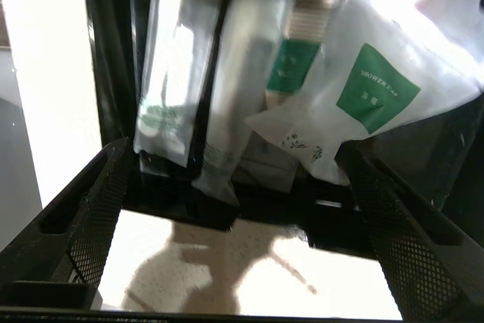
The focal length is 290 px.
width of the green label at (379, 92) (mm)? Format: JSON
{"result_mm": 28}
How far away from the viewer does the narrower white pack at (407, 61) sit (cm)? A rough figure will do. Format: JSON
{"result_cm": 12}
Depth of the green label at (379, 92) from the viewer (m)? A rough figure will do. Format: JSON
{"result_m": 0.13}
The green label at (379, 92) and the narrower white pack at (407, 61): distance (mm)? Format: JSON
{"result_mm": 15}
